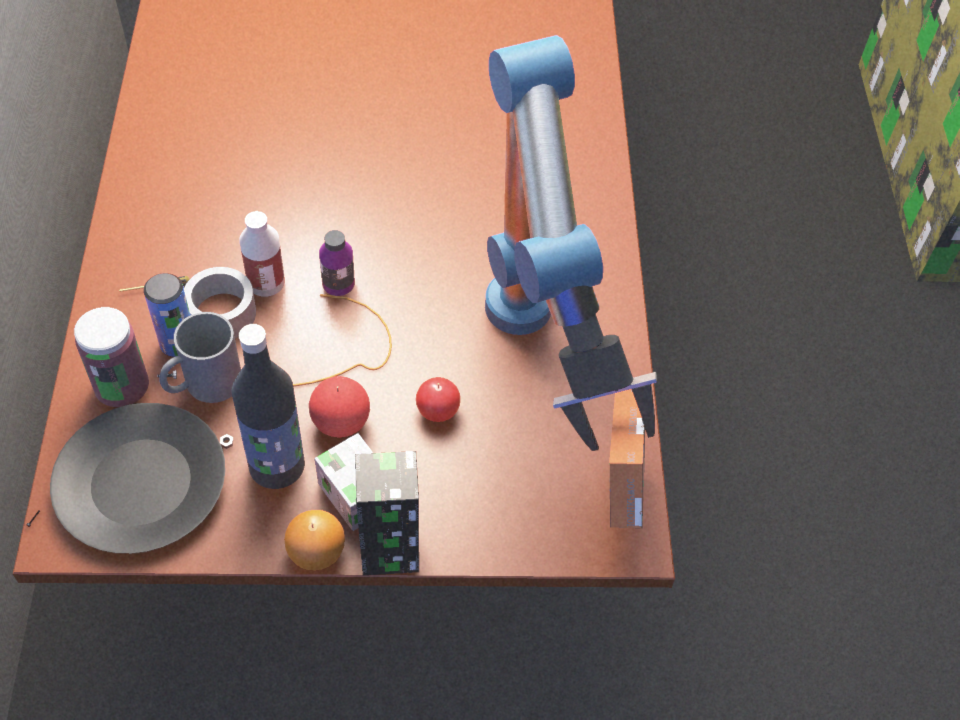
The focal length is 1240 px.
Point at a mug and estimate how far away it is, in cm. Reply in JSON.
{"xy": [206, 371], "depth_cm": 167.3}
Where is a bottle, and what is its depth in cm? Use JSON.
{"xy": [267, 414], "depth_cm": 151.2}
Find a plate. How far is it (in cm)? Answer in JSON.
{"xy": [137, 478], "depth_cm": 166.0}
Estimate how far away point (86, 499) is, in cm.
163.6
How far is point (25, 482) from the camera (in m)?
2.472
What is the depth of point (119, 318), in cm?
164.0
